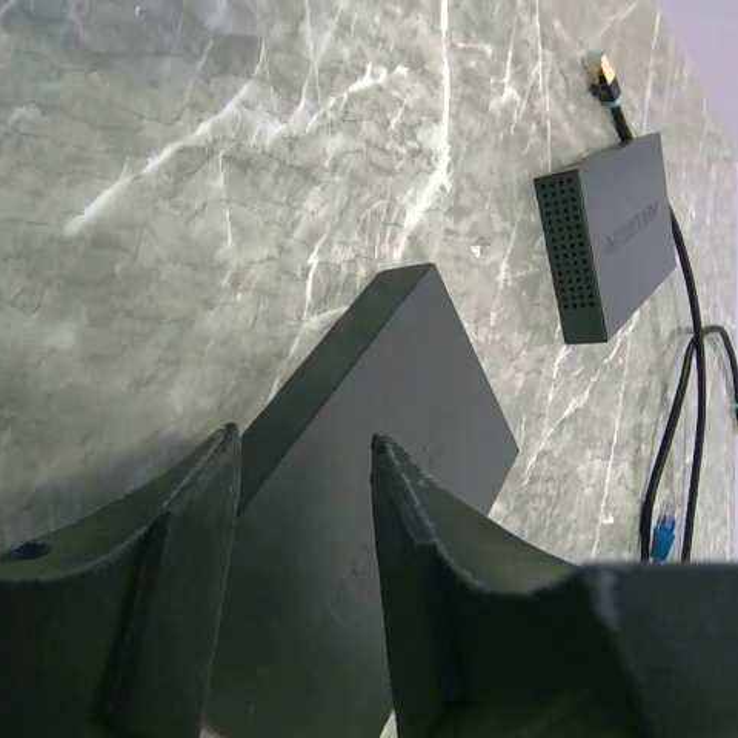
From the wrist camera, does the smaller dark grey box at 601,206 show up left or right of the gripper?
right
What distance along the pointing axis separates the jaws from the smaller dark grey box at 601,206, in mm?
210
